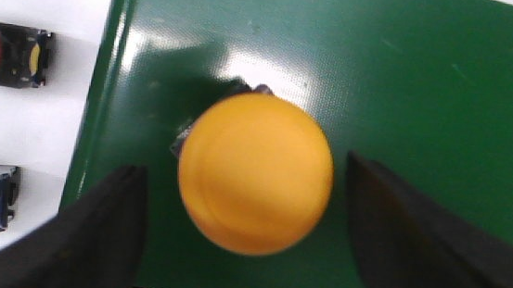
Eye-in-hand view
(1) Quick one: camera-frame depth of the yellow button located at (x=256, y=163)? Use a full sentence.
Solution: The yellow button located at (x=256, y=163) sits 118 mm from the camera.
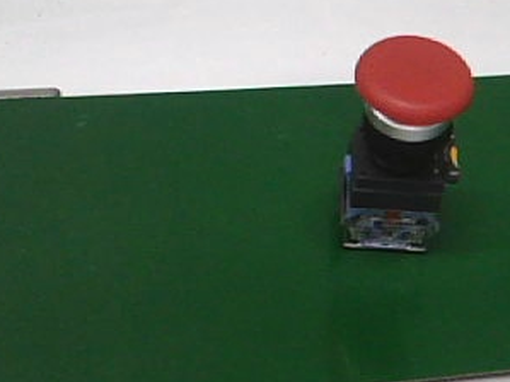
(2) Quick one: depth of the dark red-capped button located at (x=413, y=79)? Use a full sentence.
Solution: The dark red-capped button located at (x=413, y=79) sits 262 mm from the camera.
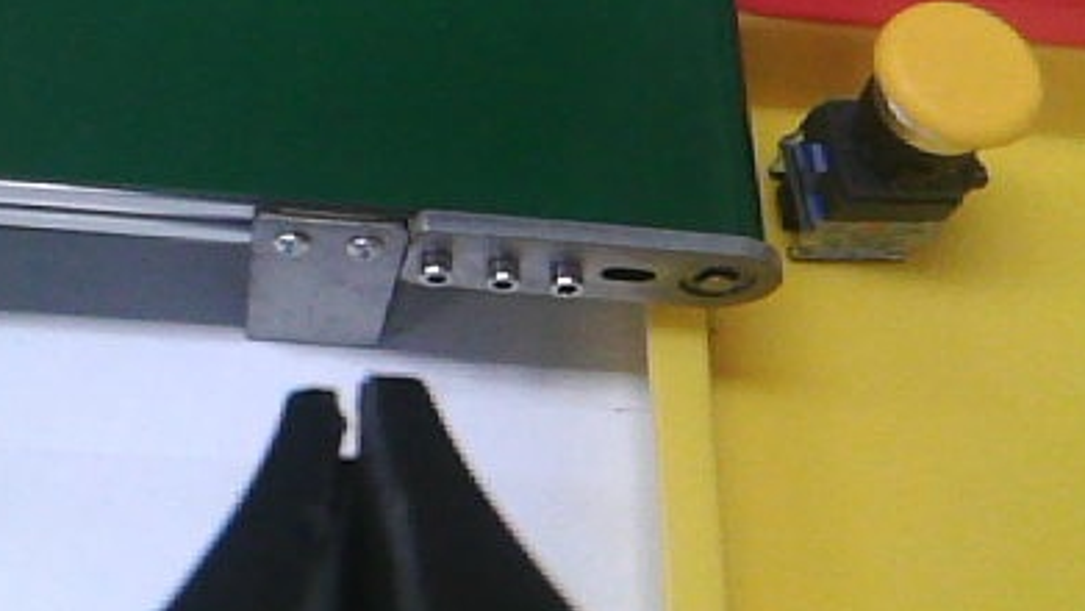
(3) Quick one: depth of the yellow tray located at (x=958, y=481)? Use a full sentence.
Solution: The yellow tray located at (x=958, y=481) sits 337 mm from the camera.
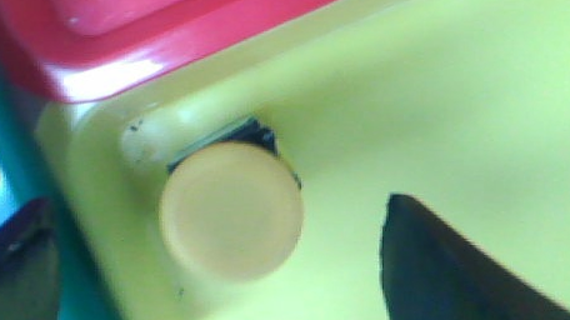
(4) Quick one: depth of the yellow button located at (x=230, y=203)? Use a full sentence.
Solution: The yellow button located at (x=230, y=203) sits 166 mm from the camera.
